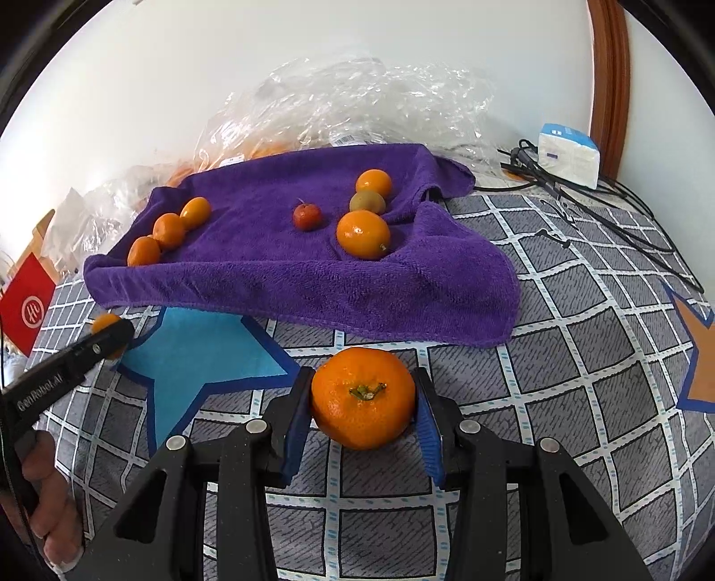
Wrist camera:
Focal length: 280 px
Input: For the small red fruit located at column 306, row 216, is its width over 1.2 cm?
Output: yes
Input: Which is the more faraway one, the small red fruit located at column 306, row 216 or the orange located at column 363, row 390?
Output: The small red fruit is further.
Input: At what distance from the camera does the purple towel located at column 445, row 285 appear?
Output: Estimated at 4.8 in.
